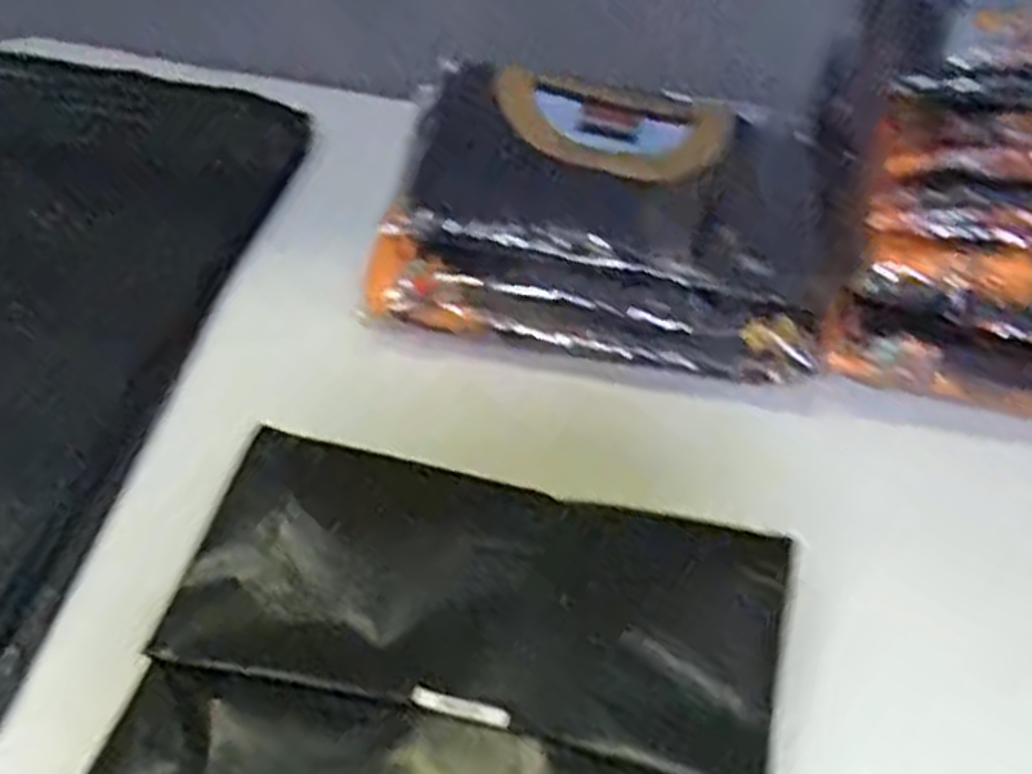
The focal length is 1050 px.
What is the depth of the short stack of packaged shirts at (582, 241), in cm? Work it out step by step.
Edge pixels: (403, 181), (854, 263)
Physical size ≈ 28.3 cm
Size in the image = √((854 − 403)² + (263 − 181)²) = 458 px
Depth = focal length × physical size / size in the image = 1050 × 28.3 / 458 = 64.9 cm
